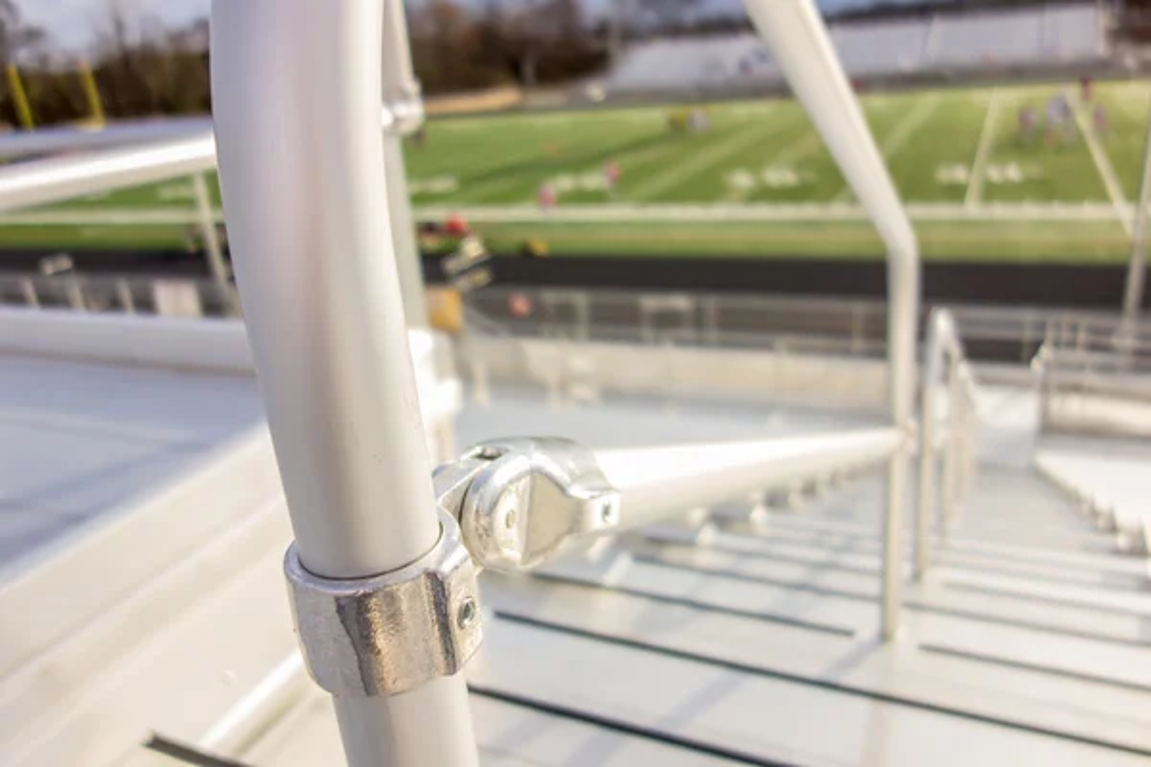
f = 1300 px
In the real world, how long is the vertical metal pole at (929, 438)? Answer in m. Roughly is fine. Answer in JSON.
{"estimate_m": 0.8}
